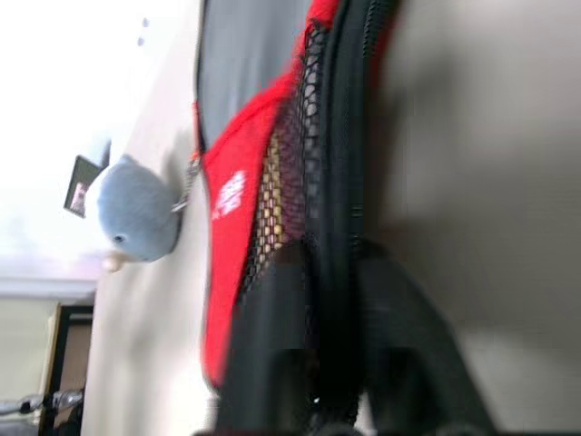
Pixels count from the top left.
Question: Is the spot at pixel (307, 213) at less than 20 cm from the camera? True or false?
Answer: True.

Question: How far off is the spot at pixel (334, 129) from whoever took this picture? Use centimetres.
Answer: Approximately 7.8 cm.

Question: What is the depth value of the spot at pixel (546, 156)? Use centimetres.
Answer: Approximately 7.9 cm.

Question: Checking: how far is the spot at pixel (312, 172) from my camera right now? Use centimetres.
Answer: Approximately 7.8 cm.

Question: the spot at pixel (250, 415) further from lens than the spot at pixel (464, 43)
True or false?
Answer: False.

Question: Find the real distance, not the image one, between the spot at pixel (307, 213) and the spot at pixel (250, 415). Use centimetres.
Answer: Approximately 4.1 cm.

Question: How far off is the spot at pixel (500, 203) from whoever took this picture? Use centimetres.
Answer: Approximately 8.5 cm.

